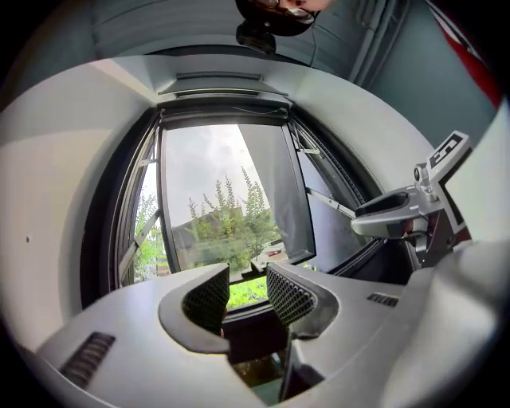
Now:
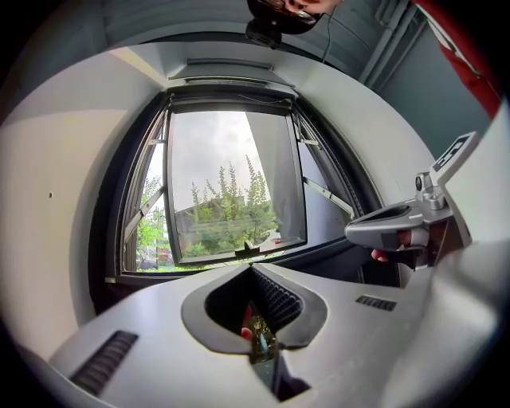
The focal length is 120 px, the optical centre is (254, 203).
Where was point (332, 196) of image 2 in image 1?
[340, 206]
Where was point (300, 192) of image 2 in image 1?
[304, 203]
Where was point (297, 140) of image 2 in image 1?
[296, 150]
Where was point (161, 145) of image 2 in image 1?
[153, 164]
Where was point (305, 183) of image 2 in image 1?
[309, 194]
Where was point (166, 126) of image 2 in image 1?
[158, 143]
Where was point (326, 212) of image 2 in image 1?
[334, 223]
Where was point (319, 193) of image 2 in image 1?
[325, 203]
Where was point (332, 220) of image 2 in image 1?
[341, 230]
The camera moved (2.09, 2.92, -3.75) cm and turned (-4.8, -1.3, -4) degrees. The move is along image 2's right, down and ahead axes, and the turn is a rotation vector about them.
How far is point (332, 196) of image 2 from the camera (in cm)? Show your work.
In image 1: (340, 206)
Lens distortion: too large to triangulate
Estimated depth ≈ 45.2 cm
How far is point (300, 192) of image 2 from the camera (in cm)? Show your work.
In image 1: (304, 203)
Lens distortion: small
With the camera's turn undone = (304, 203) rotated by (4.8, 1.3, 4) degrees = (308, 197)
Disparity in x = 308 − 300 = 8 px, too small to triangulate
Estimated depth ≈ 62.5 cm
